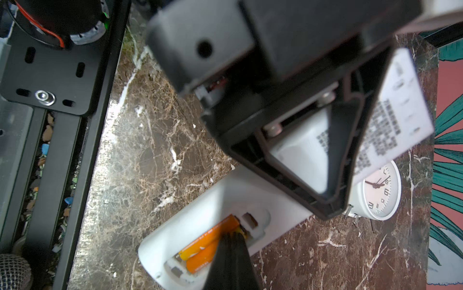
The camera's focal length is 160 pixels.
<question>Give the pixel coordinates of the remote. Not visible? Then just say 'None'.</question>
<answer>195,220</answer>
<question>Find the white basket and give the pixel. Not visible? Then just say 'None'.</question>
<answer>None</answer>
